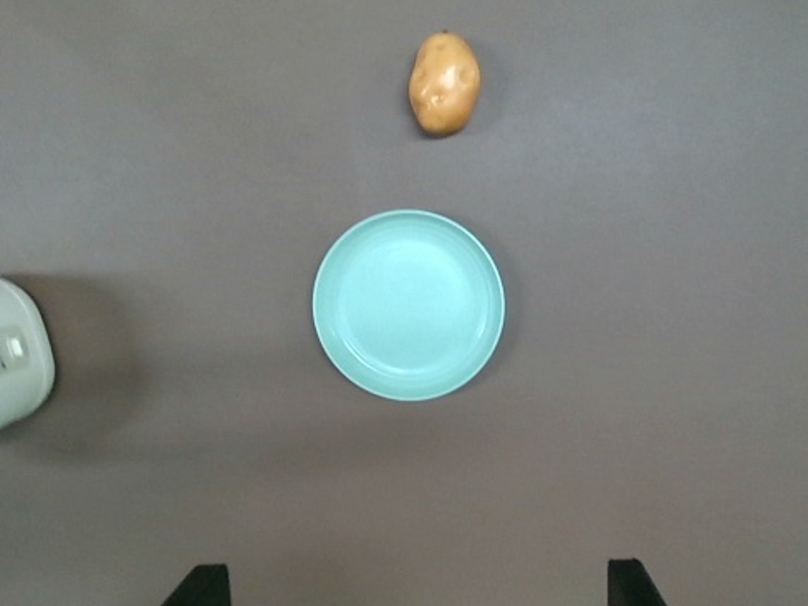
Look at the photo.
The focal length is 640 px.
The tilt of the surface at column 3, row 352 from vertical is 2 degrees.
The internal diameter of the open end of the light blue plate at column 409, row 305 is 18 cm.
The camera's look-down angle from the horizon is 81 degrees.
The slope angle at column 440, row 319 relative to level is 0 degrees.
